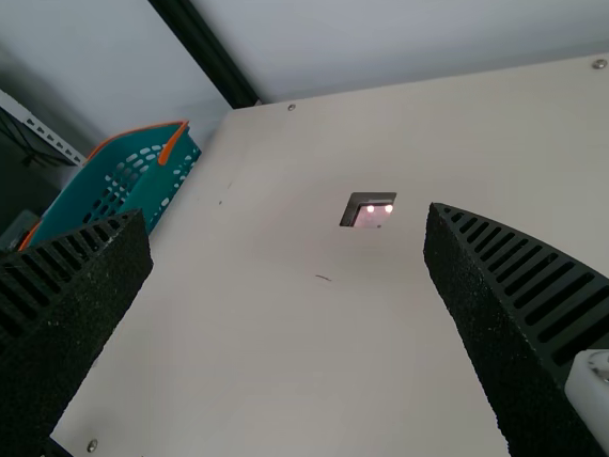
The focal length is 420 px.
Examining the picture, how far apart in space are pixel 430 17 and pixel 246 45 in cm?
32.2

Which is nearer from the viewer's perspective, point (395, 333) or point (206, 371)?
point (395, 333)

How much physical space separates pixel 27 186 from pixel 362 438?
118.7 centimetres

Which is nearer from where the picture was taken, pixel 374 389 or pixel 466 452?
pixel 466 452

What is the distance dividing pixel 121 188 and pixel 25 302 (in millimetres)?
893

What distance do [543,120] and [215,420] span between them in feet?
1.556

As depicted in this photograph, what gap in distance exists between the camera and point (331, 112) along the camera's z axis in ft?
2.126

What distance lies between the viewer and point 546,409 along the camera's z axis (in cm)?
6.5

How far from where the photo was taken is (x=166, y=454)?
17.60 inches

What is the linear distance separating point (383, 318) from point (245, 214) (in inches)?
11.08

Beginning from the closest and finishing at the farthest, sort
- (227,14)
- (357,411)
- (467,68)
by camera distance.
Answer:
(357,411), (467,68), (227,14)

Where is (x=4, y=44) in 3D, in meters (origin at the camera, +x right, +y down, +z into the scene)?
(-0.754, -0.464, 1.055)

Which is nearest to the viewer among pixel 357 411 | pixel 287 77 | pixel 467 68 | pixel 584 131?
pixel 357 411

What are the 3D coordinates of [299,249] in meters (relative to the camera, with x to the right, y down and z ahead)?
(-0.006, 0.026, 0.519)

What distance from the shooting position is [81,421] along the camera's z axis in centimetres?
53.9

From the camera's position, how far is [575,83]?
0.449 metres

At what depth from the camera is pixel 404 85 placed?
0.598 metres

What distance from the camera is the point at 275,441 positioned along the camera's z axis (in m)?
0.396

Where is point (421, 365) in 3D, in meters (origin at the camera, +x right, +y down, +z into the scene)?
(0.103, 0.121, 0.367)

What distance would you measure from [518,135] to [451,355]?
253 mm

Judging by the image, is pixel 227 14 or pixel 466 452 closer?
pixel 466 452

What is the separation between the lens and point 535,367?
67 millimetres

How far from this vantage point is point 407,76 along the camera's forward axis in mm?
640
